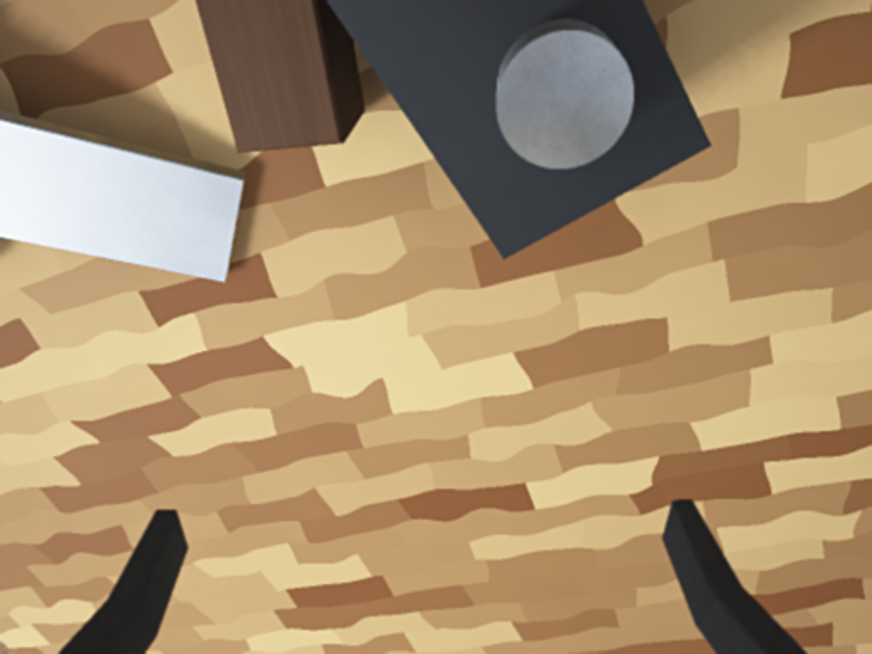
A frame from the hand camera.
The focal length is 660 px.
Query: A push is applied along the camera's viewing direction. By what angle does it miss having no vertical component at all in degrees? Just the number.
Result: 57
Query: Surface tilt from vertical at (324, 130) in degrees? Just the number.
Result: 90
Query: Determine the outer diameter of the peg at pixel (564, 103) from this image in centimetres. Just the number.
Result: 3
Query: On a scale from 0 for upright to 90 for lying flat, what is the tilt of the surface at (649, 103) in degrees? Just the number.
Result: 90
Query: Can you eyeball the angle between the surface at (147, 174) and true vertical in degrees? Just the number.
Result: 78
